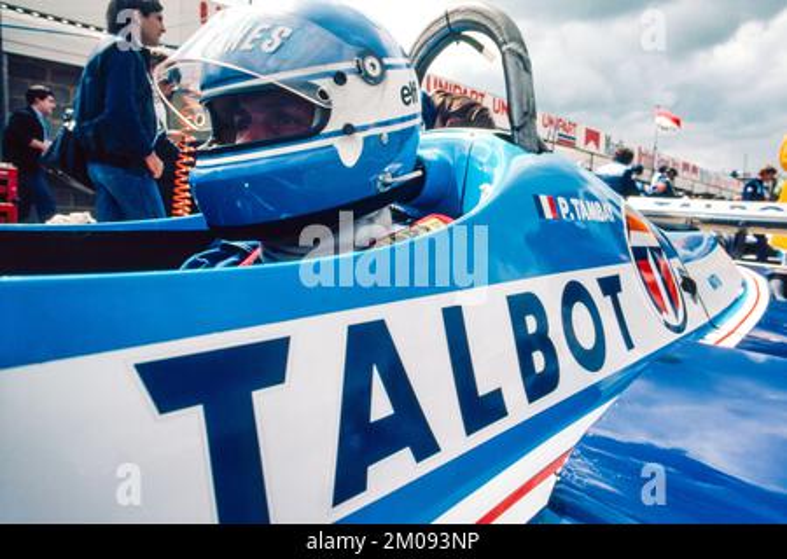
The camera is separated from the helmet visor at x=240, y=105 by nine hundred fifty-eight millimetres.
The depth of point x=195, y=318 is six hundred seven millimetres.
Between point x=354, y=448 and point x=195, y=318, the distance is one hundred seventy-three millimetres.
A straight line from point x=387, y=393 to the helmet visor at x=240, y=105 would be four hundred forty-three millimetres long.
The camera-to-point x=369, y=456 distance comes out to six hundred seventy-five millimetres.
